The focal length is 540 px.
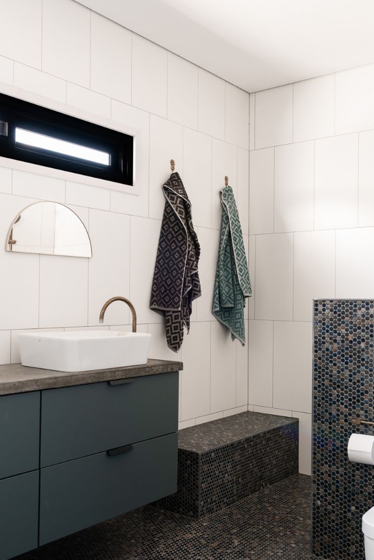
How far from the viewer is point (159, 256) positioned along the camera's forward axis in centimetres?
313

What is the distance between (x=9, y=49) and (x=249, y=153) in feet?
6.66

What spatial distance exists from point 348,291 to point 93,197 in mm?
1736

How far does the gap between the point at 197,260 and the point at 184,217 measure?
10.8 inches

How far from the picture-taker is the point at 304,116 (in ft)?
12.2

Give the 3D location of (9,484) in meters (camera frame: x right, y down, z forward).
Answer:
(-0.60, 0.69, 1.83)

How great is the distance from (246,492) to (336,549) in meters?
0.85

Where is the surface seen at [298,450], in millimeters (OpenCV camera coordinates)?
(752, 1147, 3641)

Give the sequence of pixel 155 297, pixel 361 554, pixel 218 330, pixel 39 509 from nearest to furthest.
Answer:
1. pixel 39 509
2. pixel 361 554
3. pixel 155 297
4. pixel 218 330

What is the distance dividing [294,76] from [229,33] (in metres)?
0.77

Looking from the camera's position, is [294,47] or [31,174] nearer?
[31,174]

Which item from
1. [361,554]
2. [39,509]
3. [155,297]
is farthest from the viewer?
[155,297]

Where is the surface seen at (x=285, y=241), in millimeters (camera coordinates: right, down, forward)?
(683, -270, 3792)

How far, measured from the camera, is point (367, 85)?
3.45m

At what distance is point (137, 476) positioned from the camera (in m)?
2.32

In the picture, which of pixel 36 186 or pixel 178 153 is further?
pixel 178 153

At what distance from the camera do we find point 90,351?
7.08ft

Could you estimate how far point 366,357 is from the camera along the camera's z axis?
7.85 feet

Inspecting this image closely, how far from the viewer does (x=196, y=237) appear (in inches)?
128

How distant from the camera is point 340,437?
8.00 feet

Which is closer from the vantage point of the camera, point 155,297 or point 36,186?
point 36,186

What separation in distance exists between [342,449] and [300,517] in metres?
0.68

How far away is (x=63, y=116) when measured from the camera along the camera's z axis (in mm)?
2676
